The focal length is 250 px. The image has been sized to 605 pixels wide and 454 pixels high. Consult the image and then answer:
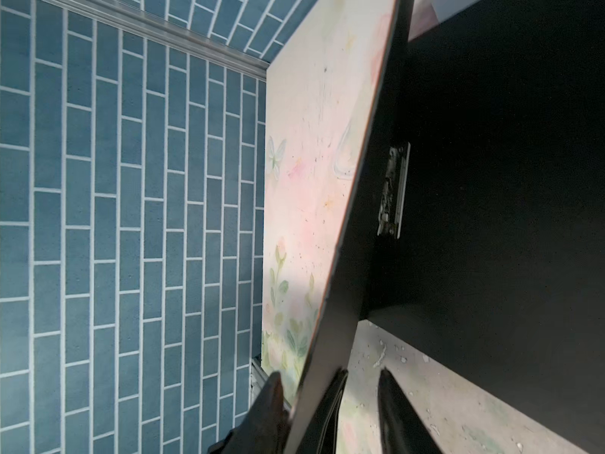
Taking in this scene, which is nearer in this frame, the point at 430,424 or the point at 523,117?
the point at 523,117

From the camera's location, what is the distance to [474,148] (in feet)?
0.685

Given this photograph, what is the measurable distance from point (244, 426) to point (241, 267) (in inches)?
25.23

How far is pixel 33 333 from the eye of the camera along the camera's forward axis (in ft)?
1.661

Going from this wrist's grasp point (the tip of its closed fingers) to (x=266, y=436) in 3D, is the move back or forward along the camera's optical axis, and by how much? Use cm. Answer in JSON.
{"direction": "back", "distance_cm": 1.8}

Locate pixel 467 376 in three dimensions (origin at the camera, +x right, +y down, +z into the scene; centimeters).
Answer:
(14.7, 12.4, 20.8)

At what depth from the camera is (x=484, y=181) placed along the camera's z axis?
0.201 m

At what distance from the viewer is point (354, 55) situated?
359mm

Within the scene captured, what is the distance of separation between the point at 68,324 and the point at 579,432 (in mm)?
739

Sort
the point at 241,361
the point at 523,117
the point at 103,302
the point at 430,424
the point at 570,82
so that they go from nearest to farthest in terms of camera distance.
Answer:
the point at 570,82
the point at 523,117
the point at 430,424
the point at 103,302
the point at 241,361

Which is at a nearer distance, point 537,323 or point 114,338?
point 537,323

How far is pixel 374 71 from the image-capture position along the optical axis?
0.326 meters

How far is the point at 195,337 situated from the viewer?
0.640 m

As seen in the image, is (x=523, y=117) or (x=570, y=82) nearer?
(x=570, y=82)

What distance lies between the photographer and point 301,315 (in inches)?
18.63

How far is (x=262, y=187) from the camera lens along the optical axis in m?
0.718

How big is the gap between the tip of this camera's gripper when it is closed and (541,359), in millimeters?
182

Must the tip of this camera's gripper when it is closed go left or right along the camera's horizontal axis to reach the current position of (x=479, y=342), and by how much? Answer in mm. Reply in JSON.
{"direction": "right", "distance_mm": 143}

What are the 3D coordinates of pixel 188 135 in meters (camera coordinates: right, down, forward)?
(-0.261, -0.197, 0.630)

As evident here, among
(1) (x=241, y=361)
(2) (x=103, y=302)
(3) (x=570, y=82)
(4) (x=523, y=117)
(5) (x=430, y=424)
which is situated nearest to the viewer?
(3) (x=570, y=82)

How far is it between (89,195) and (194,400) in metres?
0.490

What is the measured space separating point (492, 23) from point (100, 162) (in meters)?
0.658

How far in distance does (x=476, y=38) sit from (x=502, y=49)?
2.9 cm

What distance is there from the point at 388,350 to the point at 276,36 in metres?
0.642

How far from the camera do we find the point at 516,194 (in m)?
0.180

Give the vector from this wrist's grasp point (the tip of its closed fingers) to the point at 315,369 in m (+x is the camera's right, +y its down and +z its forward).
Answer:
(-0.003, -0.004, 0.001)

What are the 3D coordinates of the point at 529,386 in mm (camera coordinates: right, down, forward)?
(168, 111, 168)
